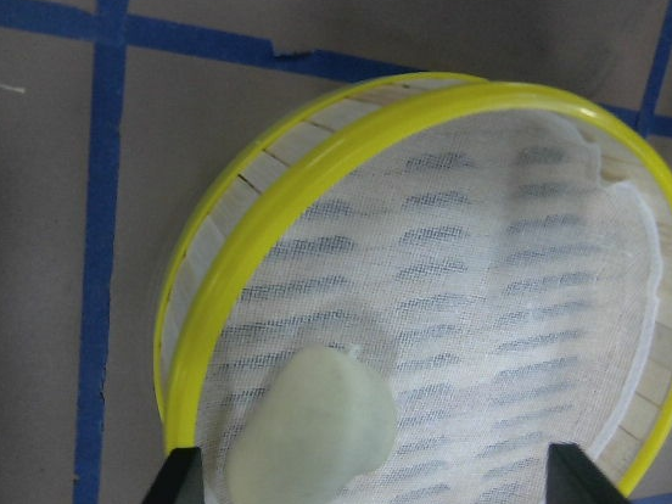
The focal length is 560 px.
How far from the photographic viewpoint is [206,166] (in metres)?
0.208

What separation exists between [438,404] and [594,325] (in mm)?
84

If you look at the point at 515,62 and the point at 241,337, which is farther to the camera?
the point at 515,62

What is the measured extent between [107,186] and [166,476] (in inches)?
4.35

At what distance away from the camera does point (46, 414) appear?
0.215 m

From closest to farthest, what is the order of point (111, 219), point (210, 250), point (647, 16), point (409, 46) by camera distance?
point (210, 250) → point (111, 219) → point (409, 46) → point (647, 16)

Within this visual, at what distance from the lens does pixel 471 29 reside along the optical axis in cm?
23.1

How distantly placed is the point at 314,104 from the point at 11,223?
11.4 cm

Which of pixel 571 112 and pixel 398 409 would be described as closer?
pixel 571 112

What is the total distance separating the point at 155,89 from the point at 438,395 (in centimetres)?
16.9

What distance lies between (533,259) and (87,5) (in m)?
0.195

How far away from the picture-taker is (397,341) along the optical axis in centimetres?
23.1

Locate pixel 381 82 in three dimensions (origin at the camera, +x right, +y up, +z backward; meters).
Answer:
(0.017, 0.063, -0.210)

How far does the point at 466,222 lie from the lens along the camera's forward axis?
0.226 metres

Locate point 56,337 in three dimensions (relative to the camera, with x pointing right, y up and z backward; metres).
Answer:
(-0.104, -0.032, -0.208)

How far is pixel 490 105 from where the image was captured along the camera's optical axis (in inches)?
6.74

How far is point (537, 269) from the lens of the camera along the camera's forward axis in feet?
0.807

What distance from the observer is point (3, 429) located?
0.690ft

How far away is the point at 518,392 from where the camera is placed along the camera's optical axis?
10.38 inches

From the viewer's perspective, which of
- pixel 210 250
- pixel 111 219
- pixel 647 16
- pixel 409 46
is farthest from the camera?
pixel 647 16

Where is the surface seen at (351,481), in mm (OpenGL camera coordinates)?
(7, -99, -243)

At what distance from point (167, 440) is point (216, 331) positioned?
0.040m

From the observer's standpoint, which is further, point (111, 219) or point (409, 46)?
point (409, 46)
